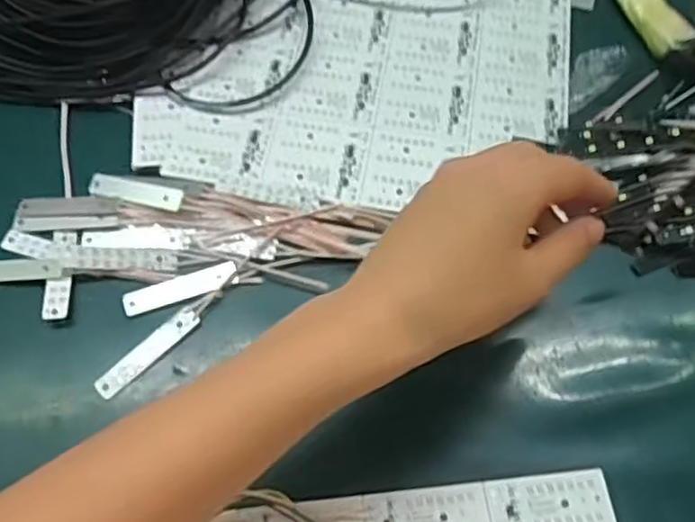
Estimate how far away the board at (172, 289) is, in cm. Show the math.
Endpoints: (122, 305), (234, 270)
Physical size ≈ 6.2 cm
Size in pixels = √((234 − 122)² + (305 − 270)²) = 117 px
Focal length ≈ 690 px
Depth = focal length × physical size ÷ size in pixels = 690 × 6.2 ÷ 117 = 36.6 cm
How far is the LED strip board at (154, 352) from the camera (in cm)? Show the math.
Endpoints: (98, 394), (196, 312)
Physical size ≈ 6.5 cm
Size in pixels = √((196 − 98)² + (394 − 312)²) = 128 px
Depth = focal length × physical size ÷ size in pixels = 690 × 6.5 ÷ 128 = 35.0 cm
